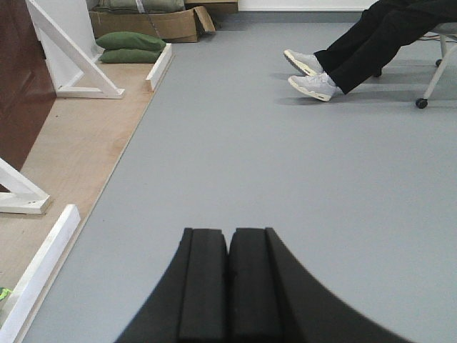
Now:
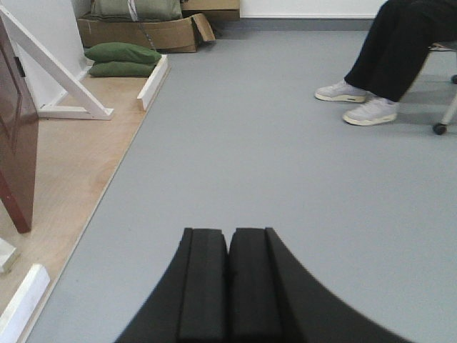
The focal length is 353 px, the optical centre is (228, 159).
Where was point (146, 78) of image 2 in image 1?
[153, 64]
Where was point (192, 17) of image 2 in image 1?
[194, 9]
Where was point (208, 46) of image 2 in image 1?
[209, 37]
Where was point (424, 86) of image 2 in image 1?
[409, 69]
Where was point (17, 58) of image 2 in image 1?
[39, 41]
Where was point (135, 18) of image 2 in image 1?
[141, 10]
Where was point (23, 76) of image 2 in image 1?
[44, 58]
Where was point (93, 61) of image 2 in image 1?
[103, 49]
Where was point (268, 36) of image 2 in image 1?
[264, 28]
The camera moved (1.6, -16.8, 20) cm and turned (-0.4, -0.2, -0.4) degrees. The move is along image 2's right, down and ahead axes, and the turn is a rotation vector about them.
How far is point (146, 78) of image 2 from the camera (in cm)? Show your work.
In image 1: (153, 64)
Lens distortion: small
Corrected for the turn = (153, 64) rotated by (0.4, 0.2, 0.4) degrees = (155, 61)
Parallax in y = 61 - 78 = -17 px
Pixels from centre = 61 - 159 = -98 px
Depth = (focal length * move down - pixels from centre * move ahead) / parallax = (353 * (-16.8) - (-98) * 20) / (-17) = (-5930.4 - (-1960)) / (-17) = -3970.4 / (-17) = 233.6 cm
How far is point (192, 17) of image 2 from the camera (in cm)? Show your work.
In image 1: (194, 9)
Lens distortion: small
Corrected for the turn = (194, 9) rotated by (0.4, 0.2, 0.4) degrees = (196, 6)
Parallax in y = 6 - 17 = -11 px
Pixels from centre = 6 - 159 = -153 px
Depth = (focal length * move down - pixels from centre * move ahead) / parallax = (353 * (-16.8) - (-153) * 20) / (-11) = (-5930.4 - (-3060)) / (-11) = -2870.4 / (-11) = 260.9 cm
